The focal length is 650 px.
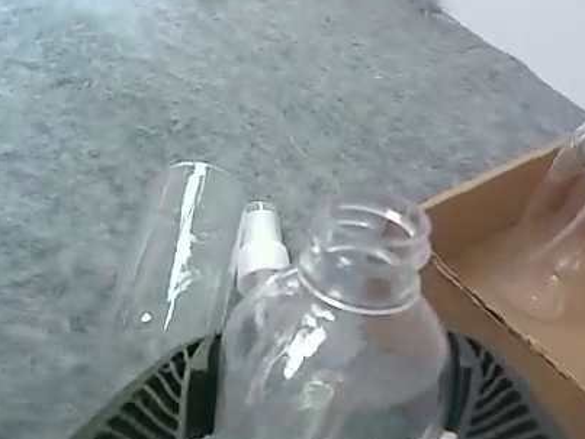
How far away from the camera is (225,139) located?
349mm

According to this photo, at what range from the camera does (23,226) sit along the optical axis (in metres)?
0.278

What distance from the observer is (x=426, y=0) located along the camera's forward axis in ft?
1.817

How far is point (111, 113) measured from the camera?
34.0 cm

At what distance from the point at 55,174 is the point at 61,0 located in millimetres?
162

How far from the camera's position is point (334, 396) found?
0.115 meters

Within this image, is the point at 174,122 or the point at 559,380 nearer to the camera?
the point at 559,380

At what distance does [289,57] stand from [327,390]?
0.346 metres

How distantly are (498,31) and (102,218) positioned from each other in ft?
1.205

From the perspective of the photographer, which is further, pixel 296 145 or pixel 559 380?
pixel 296 145

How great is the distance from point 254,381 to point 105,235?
0.595 ft

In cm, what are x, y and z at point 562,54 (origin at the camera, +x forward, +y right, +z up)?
(48.3, 20.4, 12.5)

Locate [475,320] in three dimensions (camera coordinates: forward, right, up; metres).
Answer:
(0.252, 0.071, -0.040)

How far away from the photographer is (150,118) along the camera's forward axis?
1.131ft

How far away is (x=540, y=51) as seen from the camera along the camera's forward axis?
1.622 feet

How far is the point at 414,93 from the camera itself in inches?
17.01
